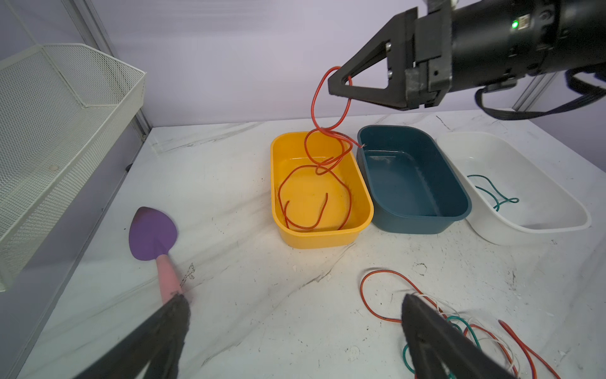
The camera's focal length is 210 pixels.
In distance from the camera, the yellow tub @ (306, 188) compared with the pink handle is farther.
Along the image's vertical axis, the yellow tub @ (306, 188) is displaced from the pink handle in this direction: up.
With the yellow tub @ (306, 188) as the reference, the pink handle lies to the left in the picture.
